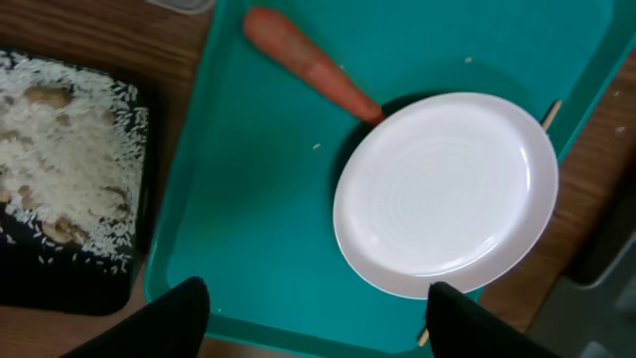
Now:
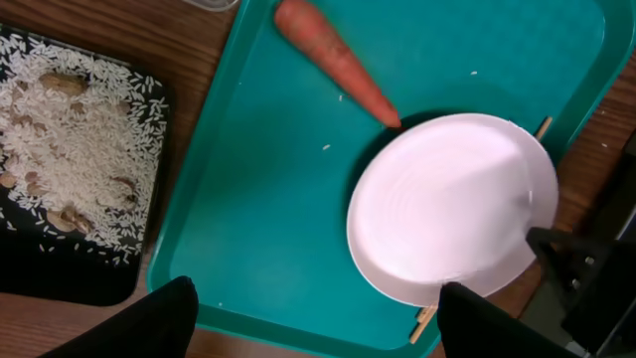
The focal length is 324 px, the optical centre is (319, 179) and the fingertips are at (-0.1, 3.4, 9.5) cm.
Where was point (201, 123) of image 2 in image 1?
[184, 132]
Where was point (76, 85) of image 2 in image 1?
[59, 97]
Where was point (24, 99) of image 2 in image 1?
[10, 115]
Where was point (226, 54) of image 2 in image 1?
[202, 66]
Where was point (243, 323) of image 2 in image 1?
[244, 329]
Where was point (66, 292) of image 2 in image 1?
[63, 303]
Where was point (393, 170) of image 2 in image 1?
[376, 160]
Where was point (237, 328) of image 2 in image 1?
[238, 334]
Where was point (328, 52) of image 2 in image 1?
[299, 60]
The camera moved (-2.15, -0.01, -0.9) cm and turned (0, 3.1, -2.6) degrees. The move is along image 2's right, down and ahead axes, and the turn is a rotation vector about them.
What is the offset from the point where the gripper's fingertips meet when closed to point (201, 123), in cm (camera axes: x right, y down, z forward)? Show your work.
Same point in image 1: (184, 132)
Lens distortion: small
Corrected for the turn = (184, 132) rotated by (0, -3.1, 2.6) degrees = (165, 124)
Disparity in x = 165 - 201 = -36 px
Pixels from centre = 165 - 319 = -154 px
Depth = (focal length * move right - pixels from centre * move ahead) / disparity = (324 * (-2.15) - (-154) * (-0.9)) / (-36) = (-696.6 - 138.6) / (-36) = -835.2 / (-36) = 23.2 cm
Right of the camera = (x - centre x) * depth / focal length = (201 - 319) * 23.2 / 324 = -8.4 cm
Down from the camera = (y - centre y) * depth / focal length = (123 - 179) * 23.2 / 324 = -4.0 cm
Offset = (right, down, depth) - fingertips = (-8.4, -4.0, 23.2) - (-0.1, 3.4, 9.5) = (-8.3, -7.4, 13.7) cm
If I closed now, would that point be between the fingertips? no
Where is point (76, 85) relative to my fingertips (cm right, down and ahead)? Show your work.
Same point in image 1: (59, 97)
Lens distortion: small
Corrected for the turn = (59, 97) rotated by (0, -3.1, 2.6) degrees = (33, 81)
Disparity in x = 33 - 76 = -43 px
Pixels from centre = 33 - 319 = -286 px
Depth = (focal length * move right - pixels from centre * move ahead) / disparity = (324 * (-2.15) - (-286) * (-0.9)) / (-43) = (-696.6 - 257.4) / (-43) = -954 / (-43) = 22.2 cm
Right of the camera ≈ -16.9 cm
Down from the camera ≈ -6.6 cm
Offset = (right, down, depth) - fingertips = (-16.9, -6.6, 22.2) - (-0.1, 3.4, 9.5) = (-16.8, -10.0, 12.7) cm
If I closed now, would that point be between the fingertips? no
